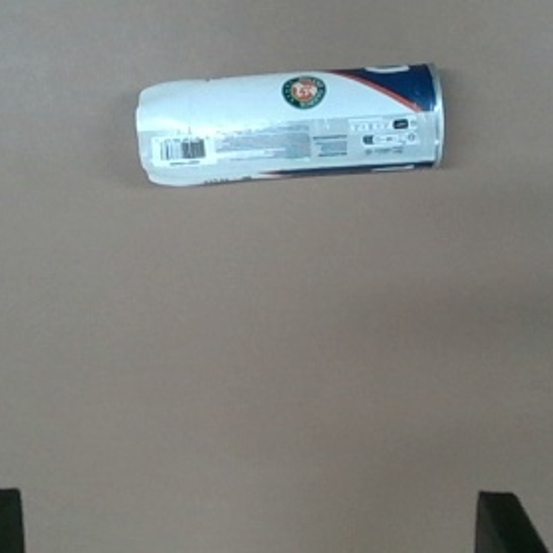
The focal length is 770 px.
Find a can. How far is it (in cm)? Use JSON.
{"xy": [373, 117], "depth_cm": 52.3}
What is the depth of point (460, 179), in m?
0.60
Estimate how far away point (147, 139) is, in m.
0.53
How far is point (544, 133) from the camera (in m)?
0.60
